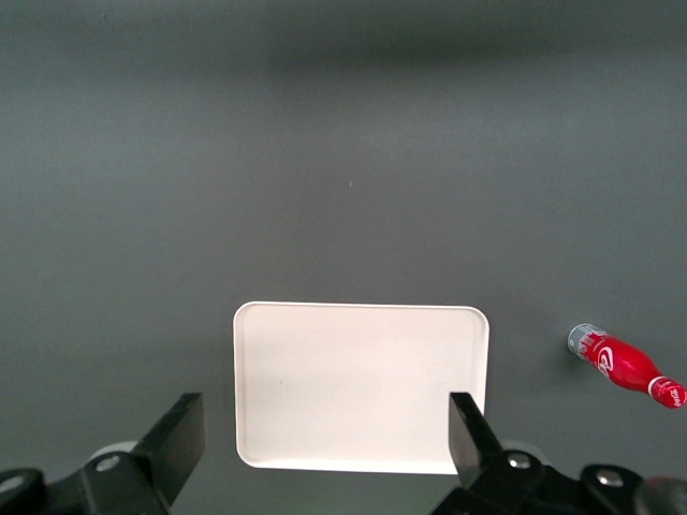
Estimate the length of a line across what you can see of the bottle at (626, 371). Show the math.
Physical span ~ 5.0 cm
Edges: (618, 385), (639, 350)
Span in pixels = sqrt((639 - 618)**2 + (385 - 350)**2) = 41 px
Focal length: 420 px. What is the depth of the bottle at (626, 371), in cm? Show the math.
Depth = focal length * physical span / span in pixels = 420 * 5.0 / 41 = 51.2 cm
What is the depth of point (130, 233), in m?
0.612
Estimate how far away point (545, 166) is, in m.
0.583
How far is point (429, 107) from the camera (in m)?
0.578
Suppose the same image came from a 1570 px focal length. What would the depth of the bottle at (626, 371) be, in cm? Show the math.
Depth = focal length * physical span / span in pixels = 1570 * 5.0 / 41 = 191.5 cm
